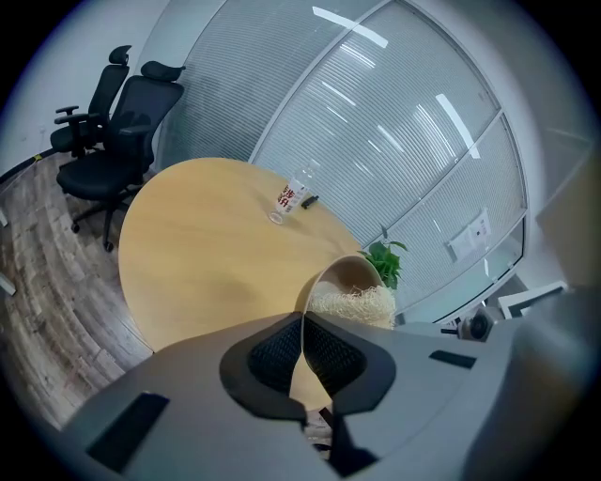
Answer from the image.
Query: How far are the surface at <264, 238> and the surface at <407, 264> from each other?
Options: 124 cm | 75 cm
Result: 124 cm
Query: How far are the surface at <238, 128> and the surface at <349, 225> from each other?
Options: 111 cm | 61 cm | 202 cm
Result: 111 cm
Query: How far are the surface at <211, 317> and the surface at <276, 269> from each other?
Options: 12 cm | 18 cm | 43 cm | 28 cm
Result: 18 cm
Query: Work out how far the surface at <407, 264> is from the camera's viewpoint.
Options: 73 cm | 105 cm
Result: 105 cm
